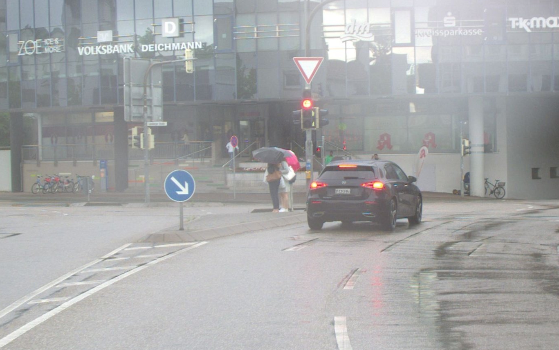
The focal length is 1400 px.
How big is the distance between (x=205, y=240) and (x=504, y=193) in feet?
182

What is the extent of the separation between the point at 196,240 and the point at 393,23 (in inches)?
1957

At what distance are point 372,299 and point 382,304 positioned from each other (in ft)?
0.69

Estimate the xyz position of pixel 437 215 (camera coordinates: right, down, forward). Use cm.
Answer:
(385, 99, 3424)

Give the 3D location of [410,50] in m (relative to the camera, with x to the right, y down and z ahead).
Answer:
(6.85, -6.49, 73.66)

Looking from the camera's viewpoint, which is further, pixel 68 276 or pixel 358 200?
pixel 358 200

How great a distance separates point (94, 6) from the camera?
25.6 meters

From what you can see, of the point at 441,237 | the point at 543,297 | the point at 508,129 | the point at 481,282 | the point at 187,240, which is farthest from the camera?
the point at 508,129

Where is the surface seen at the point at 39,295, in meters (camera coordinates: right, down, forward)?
(-2.70, 1.35, 15.71)

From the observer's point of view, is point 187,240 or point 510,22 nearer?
point 187,240

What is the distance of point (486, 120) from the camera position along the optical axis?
76.6m

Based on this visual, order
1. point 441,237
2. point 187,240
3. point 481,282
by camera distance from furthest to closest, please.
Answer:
1. point 441,237
2. point 187,240
3. point 481,282

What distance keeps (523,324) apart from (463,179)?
65.9m

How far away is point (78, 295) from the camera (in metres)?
15.6

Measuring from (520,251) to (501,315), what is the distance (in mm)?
9589

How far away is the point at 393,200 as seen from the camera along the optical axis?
92.5 ft

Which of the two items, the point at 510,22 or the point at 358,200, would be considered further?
the point at 510,22

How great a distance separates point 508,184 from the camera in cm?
7877

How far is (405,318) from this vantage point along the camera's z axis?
1378 centimetres

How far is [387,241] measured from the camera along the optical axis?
25348 mm

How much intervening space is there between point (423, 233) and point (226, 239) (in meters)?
4.24

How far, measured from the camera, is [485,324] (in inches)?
515

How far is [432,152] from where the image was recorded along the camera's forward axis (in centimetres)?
7485
